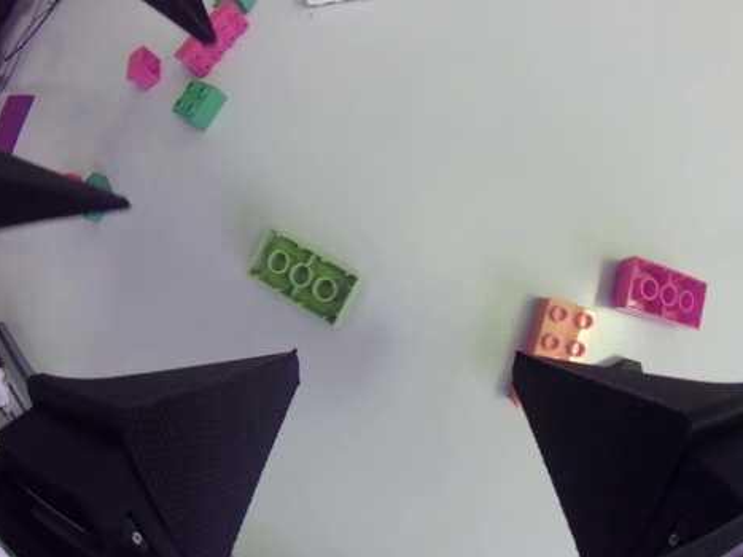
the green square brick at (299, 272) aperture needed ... 2.9 centimetres
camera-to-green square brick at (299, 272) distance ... 19.8 centimetres
